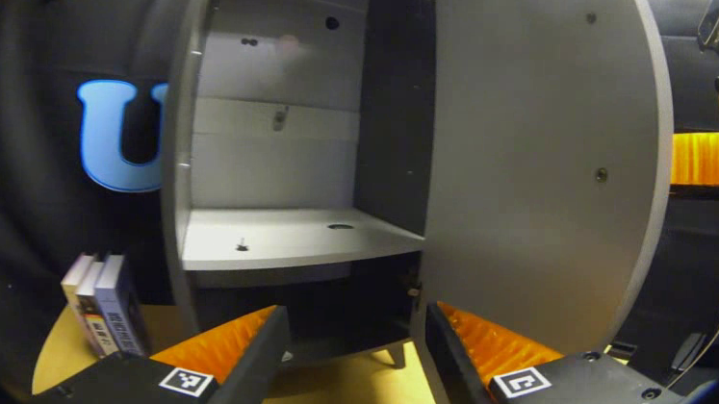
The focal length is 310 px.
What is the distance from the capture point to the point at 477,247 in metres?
0.383

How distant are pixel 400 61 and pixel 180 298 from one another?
569 mm

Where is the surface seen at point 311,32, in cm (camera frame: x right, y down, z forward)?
(-10.9, -42.5, 58.1)

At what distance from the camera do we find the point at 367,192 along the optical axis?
65.3cm

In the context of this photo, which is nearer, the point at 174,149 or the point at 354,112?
the point at 174,149

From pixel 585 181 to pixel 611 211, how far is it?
4.6cm

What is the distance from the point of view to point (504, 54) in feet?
1.040

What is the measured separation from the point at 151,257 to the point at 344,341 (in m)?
0.545

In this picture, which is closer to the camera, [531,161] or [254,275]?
[531,161]

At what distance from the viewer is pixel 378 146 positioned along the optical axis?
0.605m

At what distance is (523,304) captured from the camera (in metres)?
0.315

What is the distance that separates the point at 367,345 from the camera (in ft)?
1.530

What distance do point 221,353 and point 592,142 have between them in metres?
0.344

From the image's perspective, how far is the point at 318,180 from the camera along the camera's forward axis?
2.211 feet

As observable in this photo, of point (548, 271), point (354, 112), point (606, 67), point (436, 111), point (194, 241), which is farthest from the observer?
point (354, 112)

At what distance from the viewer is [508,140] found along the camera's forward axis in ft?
1.093

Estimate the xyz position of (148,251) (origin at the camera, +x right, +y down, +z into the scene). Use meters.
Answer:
(-0.535, 0.165, 0.650)
